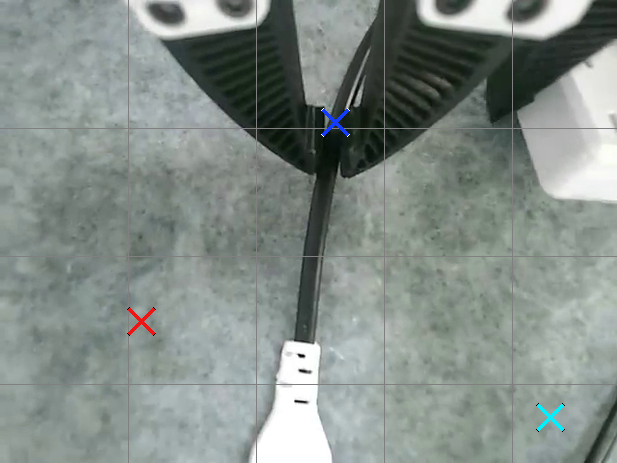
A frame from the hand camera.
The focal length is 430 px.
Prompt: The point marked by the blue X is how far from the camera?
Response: 5.1 inches or so.

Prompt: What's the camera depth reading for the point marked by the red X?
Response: 4.5 inches.

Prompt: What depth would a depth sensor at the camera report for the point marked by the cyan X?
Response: 4.7 inches or so.

